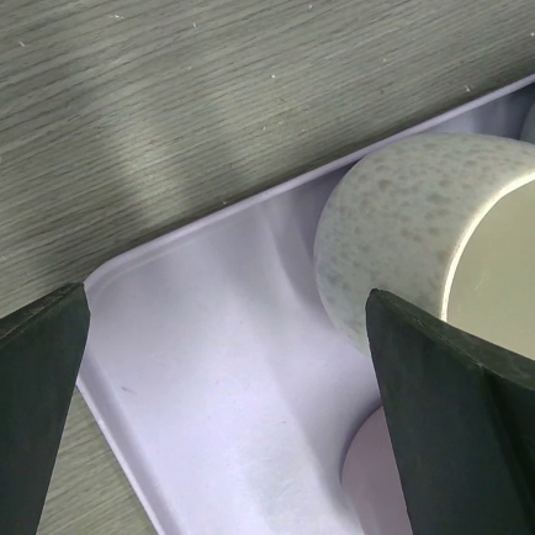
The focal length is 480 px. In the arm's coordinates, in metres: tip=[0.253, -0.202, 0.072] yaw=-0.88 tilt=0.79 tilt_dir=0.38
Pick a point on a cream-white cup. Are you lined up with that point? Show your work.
Cream-white cup: pixel (492, 232)
Spot straight below the gripper: (187, 263)
Offset right in the picture: about 0.116 m
Offset up in the picture: about 0.015 m
Picture right, in the arm's axes = (cos(yaw), sin(yaw)) = (cos(-0.88), sin(-0.88)) = (0.637, -0.771)
Picture up, in the arm's axes = (-sin(yaw), cos(yaw)) = (0.771, 0.637)
Move = offset right * picture right + offset up * picture up = 0.116 * (0.637, -0.771) + 0.015 * (0.771, 0.637) = (0.085, -0.080) m
Goal = tip + move = (0.253, -0.202) + (0.085, -0.080) = (0.338, -0.282) m
Distance to move = sqrt(0.085^2 + (-0.080)^2) = 0.117 m
Lined up (within 0.02 m)? 0.117 >= 0.02, so no
